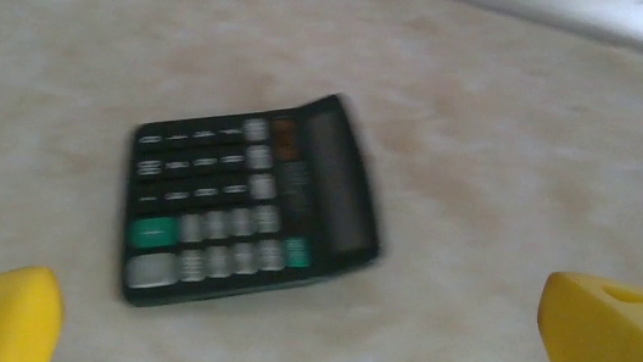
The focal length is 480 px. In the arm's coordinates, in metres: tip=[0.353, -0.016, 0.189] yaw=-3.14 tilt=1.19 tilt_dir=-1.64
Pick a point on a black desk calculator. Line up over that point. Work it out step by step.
Black desk calculator: pixel (250, 201)
Going straight down, the gripper lands: below the image
Offset right in the image ≈ -0.001 m
Offset up in the image ≈ 0.113 m
Image right, in the arm's axes = (cos(yaw), sin(yaw)) = (cos(-3.14), sin(-3.14)) = (-1.000, -0.002)
Image up, in the arm's axes = (-sin(yaw), cos(yaw)) = (0.002, -1.000)
Move = offset right × image right + offset up × image up = -0.001 × (-1.000, -0.002) + 0.113 × (0.002, -1.000) = (0.001, -0.113) m
Target = tip + move = (0.353, -0.016) + (0.001, -0.113) = (0.354, -0.129) m
Length of the move = √(0.001² + (-0.113)²) = 0.113 m
Lined up before moving (within 0.02 m)? 0.113 ≥ 0.02, so no
